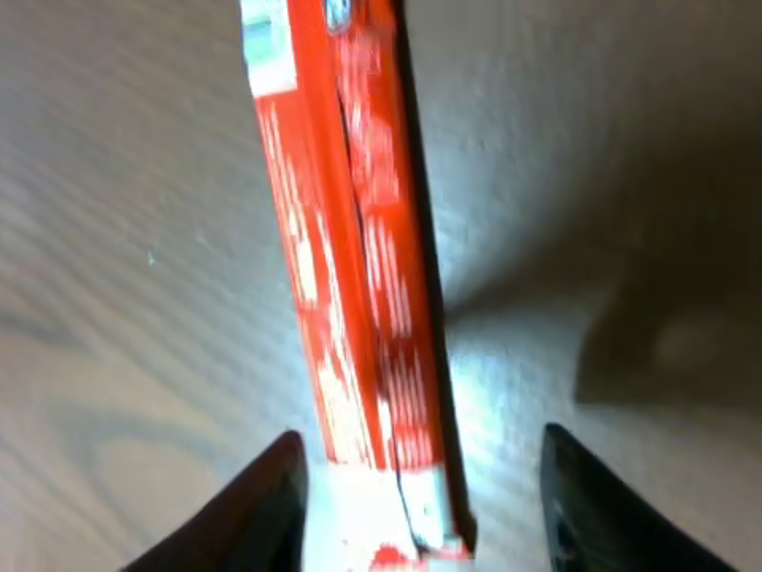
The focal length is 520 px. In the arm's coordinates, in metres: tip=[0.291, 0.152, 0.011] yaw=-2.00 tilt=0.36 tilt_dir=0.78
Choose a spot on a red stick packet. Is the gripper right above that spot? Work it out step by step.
Red stick packet: at (354, 239)
Spot straight below the gripper: (435, 430)
Error right in the picture: about -0.015 m
Error up in the picture: about 0.040 m
Picture right, in the arm's axes = (cos(yaw), sin(yaw)) = (cos(-2.00), sin(-2.00)) = (-0.416, -0.909)
Picture up, in the arm's axes = (-sin(yaw), cos(yaw)) = (0.909, -0.416)
Move = error right * picture right + error up * picture up = -0.015 * (-0.416, -0.909) + 0.040 * (0.909, -0.416) = (0.043, -0.003) m
Goal = tip + move = (0.291, 0.152) + (0.043, -0.003) = (0.334, 0.149) m
Distance to move = sqrt(0.043^2 + (-0.003)^2) = 0.043 m
Lined up (within 0.02 m)? 0.043 >= 0.02, so no
